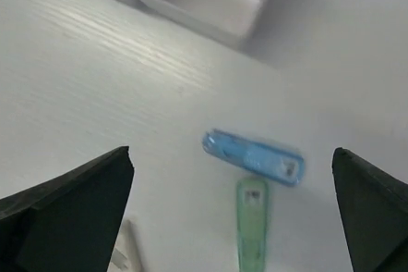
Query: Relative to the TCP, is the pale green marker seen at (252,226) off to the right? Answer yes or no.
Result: yes
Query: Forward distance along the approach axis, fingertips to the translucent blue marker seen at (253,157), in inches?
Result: Around 3.1 in to go.
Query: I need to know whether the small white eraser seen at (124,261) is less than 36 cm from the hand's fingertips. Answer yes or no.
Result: yes
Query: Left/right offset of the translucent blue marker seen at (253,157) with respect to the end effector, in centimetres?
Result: For the translucent blue marker seen at (253,157): 1.2 cm right.
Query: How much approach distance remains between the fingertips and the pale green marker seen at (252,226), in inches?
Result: 1.5 in ahead.
